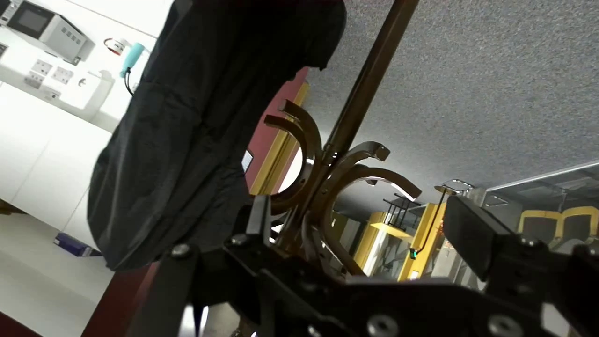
| front-most of the spot at x=259, y=158, the dark coat at x=186, y=140 | the dark coat at x=186, y=140 |
| the spot at x=585, y=120 distance from viewpoint | 2.31 m |
| the spot at x=487, y=165 z distance from camera | 3.69 m |
| camera range to the spot at x=133, y=61 | 2.22 m |
